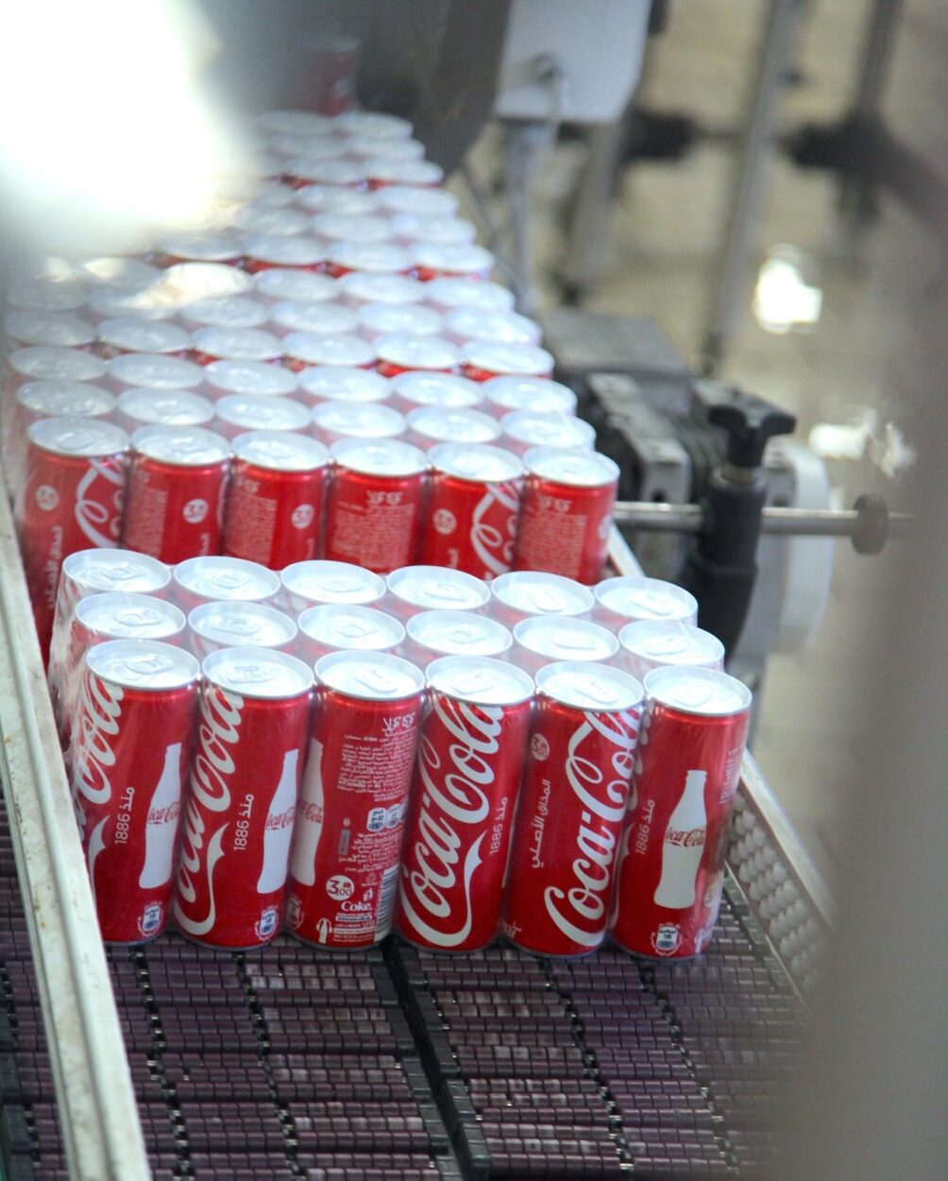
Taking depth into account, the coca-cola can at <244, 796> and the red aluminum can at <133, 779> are 5.0 centimetres apart.
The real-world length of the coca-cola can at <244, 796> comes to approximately 13.6 centimetres.
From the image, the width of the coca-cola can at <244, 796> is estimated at 4.9 centimetres.
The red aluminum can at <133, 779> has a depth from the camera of 115.5 centimetres.
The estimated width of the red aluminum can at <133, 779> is 4.9 centimetres.
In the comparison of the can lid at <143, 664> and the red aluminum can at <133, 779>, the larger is the red aluminum can.
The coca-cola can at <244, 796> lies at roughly 115.5 centimetres from the camera.
